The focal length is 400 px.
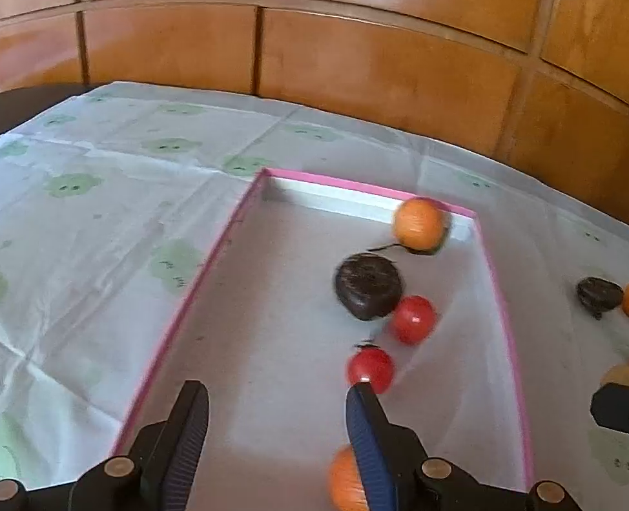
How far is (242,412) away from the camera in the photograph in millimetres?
187

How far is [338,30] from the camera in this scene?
0.488m

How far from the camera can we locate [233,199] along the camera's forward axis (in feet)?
1.097

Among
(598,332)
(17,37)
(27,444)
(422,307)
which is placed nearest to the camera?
(27,444)

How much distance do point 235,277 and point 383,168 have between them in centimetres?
23.1

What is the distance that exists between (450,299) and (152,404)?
207 mm

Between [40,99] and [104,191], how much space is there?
44.1 centimetres

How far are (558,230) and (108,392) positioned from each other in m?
0.459

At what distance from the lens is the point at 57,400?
0.171 m

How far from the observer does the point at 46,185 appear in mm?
334

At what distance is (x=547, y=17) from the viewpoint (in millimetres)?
383

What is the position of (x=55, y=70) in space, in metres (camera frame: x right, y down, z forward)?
(-0.533, -0.408, 0.643)

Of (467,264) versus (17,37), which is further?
(17,37)

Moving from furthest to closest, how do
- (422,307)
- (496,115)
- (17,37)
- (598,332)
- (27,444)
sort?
(17,37), (496,115), (598,332), (422,307), (27,444)

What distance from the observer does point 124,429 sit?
5.58 inches

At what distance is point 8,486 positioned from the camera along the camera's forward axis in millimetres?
52

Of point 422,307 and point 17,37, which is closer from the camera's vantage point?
point 422,307

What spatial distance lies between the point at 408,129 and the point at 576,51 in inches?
11.03

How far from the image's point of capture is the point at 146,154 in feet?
1.276

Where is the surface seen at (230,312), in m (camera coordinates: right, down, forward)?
(-0.051, 0.034, 0.236)

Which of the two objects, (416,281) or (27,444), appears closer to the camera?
(27,444)

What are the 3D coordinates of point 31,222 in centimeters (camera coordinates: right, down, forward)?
(-25.0, -3.5, 28.7)

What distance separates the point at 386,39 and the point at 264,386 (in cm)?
47.3
